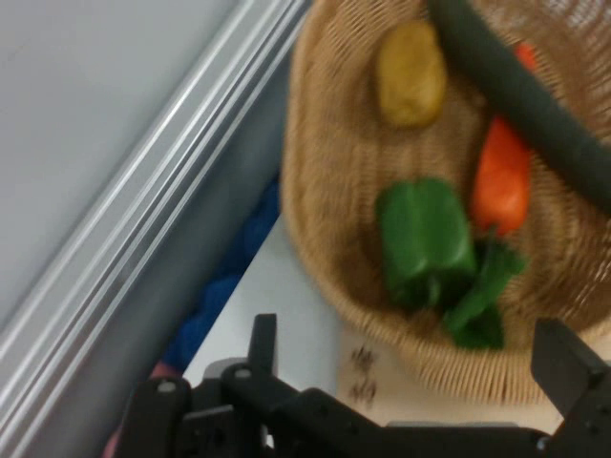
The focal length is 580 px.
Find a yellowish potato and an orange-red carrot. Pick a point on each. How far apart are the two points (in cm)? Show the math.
Yellowish potato: at (410, 72), depth ≈ 45.6 cm
Orange-red carrot: at (501, 186), depth ≈ 42.6 cm
Offset across the image ≈ 11.1 cm
Depth offset = 45.6 - 42.6 = 3.0 cm
Straight-line distance = √(offset across the image² + depth offset²) = √(11.1² + 3.0²) = 11.5 cm
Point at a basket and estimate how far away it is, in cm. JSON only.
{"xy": [315, 191], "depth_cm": 46.2}
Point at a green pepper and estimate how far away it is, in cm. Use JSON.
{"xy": [425, 239], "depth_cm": 39.2}
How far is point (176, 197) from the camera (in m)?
0.569
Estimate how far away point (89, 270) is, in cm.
49.3
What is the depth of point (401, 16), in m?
0.524
